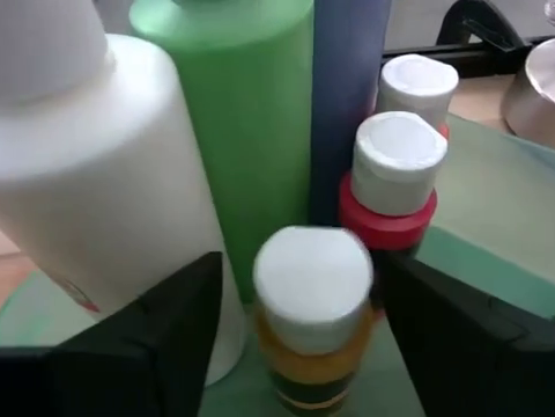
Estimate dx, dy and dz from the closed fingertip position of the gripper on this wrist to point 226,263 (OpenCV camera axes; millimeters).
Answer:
(-26, -1, 9)

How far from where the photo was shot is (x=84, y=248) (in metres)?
0.073

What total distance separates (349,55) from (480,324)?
9.7 cm

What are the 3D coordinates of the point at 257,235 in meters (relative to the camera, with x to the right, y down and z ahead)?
(-0.007, 0.010, 0.139)

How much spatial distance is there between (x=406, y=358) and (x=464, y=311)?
2.8 cm

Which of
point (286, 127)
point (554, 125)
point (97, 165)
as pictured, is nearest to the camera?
point (97, 165)

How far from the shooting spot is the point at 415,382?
88 mm

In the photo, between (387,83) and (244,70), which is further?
(387,83)

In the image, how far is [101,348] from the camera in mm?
56

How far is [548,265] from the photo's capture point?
191mm

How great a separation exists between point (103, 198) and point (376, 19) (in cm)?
10.8

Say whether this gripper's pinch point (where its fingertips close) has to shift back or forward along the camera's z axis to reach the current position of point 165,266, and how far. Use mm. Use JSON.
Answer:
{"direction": "back", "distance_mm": 22}

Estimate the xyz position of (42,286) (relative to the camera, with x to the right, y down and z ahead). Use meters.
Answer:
(-0.128, 0.043, 0.203)

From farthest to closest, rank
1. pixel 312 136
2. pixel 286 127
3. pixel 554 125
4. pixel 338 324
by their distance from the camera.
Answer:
1. pixel 554 125
2. pixel 312 136
3. pixel 286 127
4. pixel 338 324

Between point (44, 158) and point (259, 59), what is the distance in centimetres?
5.3

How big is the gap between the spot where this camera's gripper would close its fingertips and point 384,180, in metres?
0.034

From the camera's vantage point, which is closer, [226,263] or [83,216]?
[83,216]

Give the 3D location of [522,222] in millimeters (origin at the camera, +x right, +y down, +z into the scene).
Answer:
(136, 8, 209)

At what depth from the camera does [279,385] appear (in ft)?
0.387

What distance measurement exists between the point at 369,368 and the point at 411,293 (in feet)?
0.306

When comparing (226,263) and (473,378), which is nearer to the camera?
(473,378)

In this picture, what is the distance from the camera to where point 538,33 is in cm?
30.9

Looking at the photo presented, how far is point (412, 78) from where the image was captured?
131 millimetres

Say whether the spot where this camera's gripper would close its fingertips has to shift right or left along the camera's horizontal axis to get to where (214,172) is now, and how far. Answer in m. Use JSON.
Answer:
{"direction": "left", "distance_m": 0.028}

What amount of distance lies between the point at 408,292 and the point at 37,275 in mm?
204

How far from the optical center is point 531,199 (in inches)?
8.62

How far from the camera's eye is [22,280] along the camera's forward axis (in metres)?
0.206
